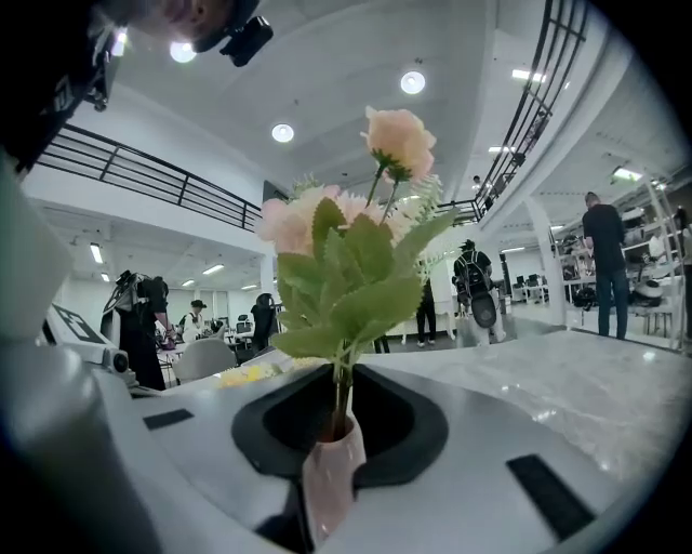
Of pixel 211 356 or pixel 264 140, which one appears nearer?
pixel 211 356

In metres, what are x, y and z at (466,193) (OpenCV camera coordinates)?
(5.546, -4.092, 6.037)

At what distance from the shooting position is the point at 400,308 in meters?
0.09

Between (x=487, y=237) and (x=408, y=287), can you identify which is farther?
(x=487, y=237)

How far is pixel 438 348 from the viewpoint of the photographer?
8.045 ft

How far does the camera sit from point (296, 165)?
4.74 metres

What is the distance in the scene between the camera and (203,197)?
8.162 ft

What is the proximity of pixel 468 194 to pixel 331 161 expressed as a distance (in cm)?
634.4

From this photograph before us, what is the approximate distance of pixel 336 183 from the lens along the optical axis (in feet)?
19.87

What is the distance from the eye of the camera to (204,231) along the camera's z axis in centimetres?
239.8

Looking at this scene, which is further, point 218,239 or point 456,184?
point 456,184

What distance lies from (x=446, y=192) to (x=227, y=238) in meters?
8.32

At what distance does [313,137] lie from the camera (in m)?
3.88

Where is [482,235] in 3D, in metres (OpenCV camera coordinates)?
(3.946, -1.338, 3.852)

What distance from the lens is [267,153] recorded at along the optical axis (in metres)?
3.82

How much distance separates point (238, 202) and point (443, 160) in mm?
6660

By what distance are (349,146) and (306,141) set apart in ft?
4.53
